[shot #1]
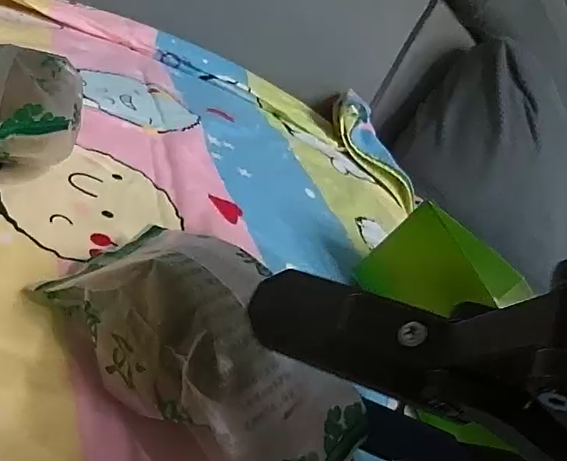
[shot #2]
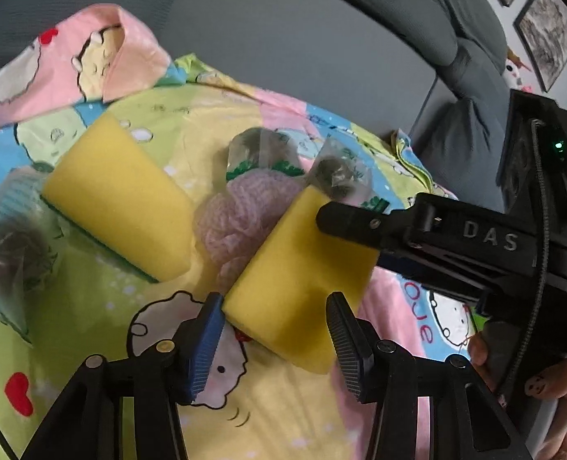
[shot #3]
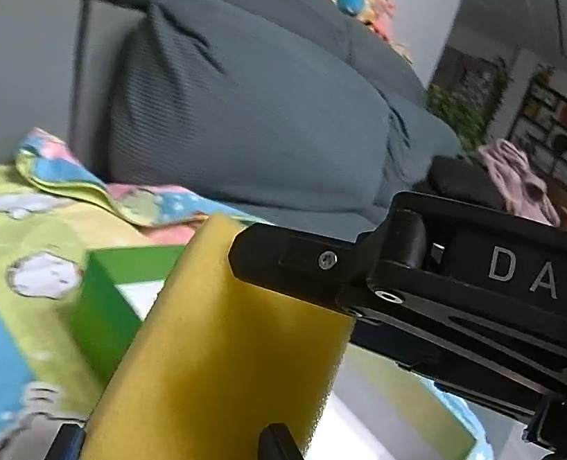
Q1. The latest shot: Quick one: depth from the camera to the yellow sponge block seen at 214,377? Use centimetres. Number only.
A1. 11.3

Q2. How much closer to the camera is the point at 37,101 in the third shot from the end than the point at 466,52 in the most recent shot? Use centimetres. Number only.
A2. 384.0

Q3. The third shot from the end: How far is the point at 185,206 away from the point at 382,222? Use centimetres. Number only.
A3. 26.7

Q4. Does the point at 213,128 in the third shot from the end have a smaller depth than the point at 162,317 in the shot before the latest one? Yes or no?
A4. no

